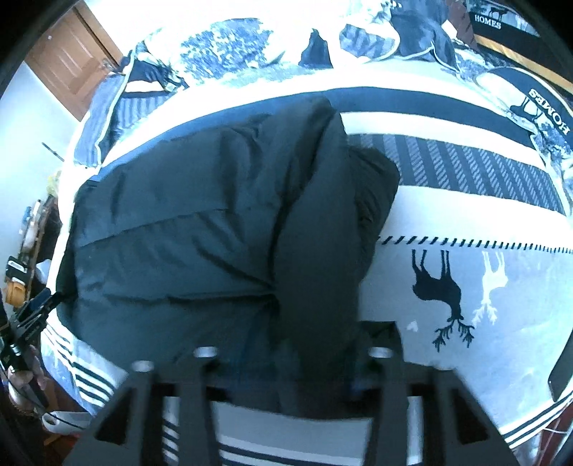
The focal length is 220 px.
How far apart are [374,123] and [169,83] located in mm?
739

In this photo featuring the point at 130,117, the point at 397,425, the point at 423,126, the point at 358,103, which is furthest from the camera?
the point at 130,117

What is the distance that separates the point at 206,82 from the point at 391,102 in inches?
22.34

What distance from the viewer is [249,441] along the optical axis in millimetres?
178

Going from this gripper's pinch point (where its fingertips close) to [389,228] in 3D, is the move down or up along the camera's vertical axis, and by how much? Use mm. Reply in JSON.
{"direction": "up", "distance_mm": 65}

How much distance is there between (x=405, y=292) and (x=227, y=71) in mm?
727

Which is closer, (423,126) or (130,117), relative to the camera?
(423,126)

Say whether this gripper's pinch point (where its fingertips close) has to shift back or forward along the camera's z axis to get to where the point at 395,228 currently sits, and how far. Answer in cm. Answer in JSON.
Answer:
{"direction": "forward", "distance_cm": 10.8}

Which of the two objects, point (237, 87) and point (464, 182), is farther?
point (237, 87)

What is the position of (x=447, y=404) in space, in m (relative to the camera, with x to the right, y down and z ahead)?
(0.050, 0.048, 0.044)

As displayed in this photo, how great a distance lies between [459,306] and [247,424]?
0.890ft

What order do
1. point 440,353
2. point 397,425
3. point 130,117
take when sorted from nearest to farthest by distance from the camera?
point 397,425
point 440,353
point 130,117

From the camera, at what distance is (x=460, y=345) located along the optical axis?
0.580ft

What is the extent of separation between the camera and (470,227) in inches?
8.47

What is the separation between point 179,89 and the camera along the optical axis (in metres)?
0.56

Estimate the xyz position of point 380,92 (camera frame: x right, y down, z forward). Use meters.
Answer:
(0.178, -0.318, 0.323)

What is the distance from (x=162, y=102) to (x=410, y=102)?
79.2 centimetres

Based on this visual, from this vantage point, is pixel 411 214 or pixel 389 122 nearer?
pixel 411 214

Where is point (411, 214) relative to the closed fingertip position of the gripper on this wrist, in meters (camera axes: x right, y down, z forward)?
(0.147, -0.083, 0.109)

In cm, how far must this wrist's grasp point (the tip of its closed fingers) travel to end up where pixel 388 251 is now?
15.4

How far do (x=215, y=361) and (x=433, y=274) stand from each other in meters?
0.23

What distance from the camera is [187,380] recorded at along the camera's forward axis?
6.1cm

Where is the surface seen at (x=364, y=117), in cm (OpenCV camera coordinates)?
(12.6, -22.9, 30.6)

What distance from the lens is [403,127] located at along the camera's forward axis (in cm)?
28.4

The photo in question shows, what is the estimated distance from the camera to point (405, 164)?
0.860 feet

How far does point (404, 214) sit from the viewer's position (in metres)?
0.24

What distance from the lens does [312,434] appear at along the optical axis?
17.0 centimetres
